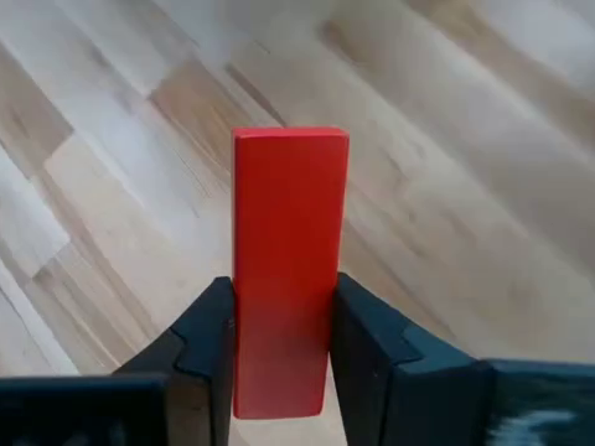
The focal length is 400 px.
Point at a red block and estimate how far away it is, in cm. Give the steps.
Pixel: (289, 160)
Endpoints: (233, 272), (336, 273)
Size in pixels = √((336 - 233)² + (273 - 272)²) = 103 px
Actual size ≈ 2.4 cm
Depth = focal length × actual size / size in pixels = 400 × 2.4 / 103 = 9.3 cm
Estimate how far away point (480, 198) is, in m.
0.195
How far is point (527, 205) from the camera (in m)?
0.191
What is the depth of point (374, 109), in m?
0.211
